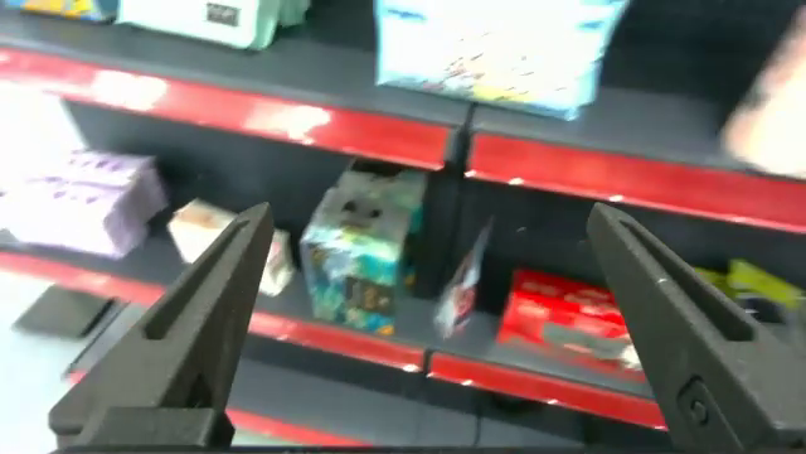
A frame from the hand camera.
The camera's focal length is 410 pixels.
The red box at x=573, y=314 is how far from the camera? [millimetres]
It's about 596 mm away.
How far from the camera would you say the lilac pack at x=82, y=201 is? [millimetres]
Its depth is about 765 mm.
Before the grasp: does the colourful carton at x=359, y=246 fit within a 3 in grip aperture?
no
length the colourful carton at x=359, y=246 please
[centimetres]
I'd say 25.3 cm.
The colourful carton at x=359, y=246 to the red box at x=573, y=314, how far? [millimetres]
Looks like 323 mm.
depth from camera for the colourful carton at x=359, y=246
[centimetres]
About 55.2 cm from the camera.
